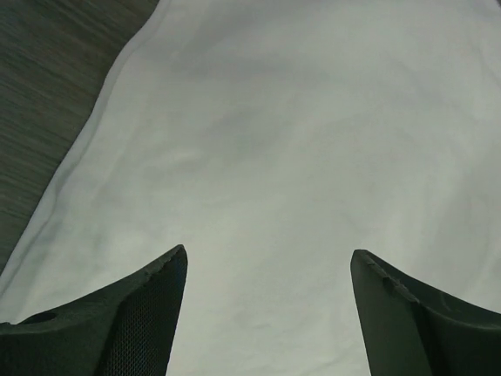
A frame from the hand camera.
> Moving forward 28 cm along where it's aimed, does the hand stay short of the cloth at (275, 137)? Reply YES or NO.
NO
